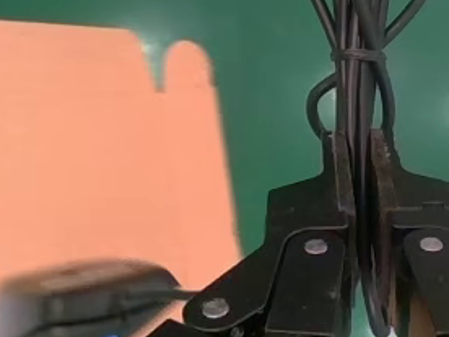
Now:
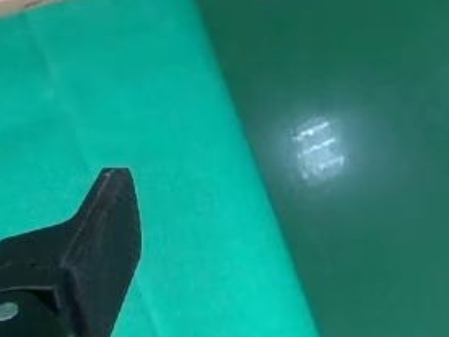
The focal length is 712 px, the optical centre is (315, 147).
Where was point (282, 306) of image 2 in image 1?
out of view
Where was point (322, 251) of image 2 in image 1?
out of view
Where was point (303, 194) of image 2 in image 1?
out of view
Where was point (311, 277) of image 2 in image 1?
out of view
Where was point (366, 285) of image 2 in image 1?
out of view
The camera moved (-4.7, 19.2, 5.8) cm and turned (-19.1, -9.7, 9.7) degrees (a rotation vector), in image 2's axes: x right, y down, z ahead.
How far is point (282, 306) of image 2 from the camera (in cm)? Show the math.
In image 1: out of view, so can't triangulate
Depth by eye ≈ 47.5 cm
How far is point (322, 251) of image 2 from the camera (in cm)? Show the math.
In image 1: out of view, so can't triangulate
Depth by eye ≈ 50.3 cm
